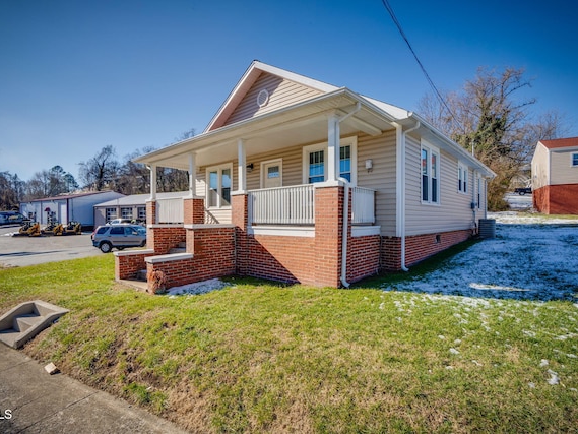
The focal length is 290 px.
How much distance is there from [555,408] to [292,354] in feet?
7.89

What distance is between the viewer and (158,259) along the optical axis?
20.0 ft

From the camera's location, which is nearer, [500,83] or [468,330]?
[468,330]

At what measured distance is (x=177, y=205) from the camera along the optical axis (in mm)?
9264

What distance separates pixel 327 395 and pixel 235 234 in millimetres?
5137

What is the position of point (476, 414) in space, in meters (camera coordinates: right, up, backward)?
(1.57, -1.66, -2.49)

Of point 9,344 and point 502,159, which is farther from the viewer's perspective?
point 502,159

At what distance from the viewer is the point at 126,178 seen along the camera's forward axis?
52.4 meters

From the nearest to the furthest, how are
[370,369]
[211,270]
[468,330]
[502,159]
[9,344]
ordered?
[370,369] → [468,330] → [9,344] → [211,270] → [502,159]

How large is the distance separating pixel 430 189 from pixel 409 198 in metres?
1.86

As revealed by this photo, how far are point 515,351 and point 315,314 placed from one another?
2437 mm

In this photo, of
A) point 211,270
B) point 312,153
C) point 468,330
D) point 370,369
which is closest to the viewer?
point 370,369

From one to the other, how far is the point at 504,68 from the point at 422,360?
32385mm

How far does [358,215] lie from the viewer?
6.61 metres

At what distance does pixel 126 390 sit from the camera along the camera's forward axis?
3.39 meters

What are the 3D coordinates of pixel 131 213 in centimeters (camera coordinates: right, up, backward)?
(-1706, 33, -3130)

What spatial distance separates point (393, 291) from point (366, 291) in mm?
513

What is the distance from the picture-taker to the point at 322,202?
5.88 metres

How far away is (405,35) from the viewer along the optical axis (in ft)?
24.7

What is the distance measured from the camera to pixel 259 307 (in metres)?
4.90

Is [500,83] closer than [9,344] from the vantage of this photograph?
No

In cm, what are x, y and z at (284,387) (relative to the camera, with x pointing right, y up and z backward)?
(-5, -173, -297)

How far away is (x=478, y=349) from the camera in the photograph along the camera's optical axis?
11.2 ft
